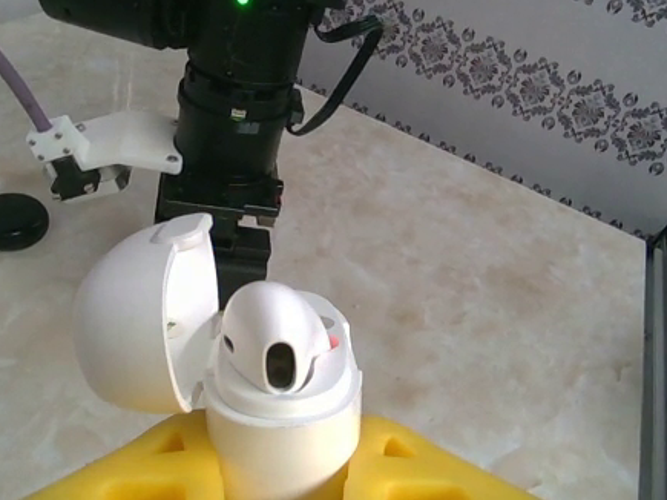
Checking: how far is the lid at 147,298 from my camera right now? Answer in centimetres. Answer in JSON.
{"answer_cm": 7.0}
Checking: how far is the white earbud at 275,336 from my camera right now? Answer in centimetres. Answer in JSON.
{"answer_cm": 7.1}
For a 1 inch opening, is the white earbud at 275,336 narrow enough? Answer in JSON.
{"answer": true}
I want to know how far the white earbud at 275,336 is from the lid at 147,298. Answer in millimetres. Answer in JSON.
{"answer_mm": 16}
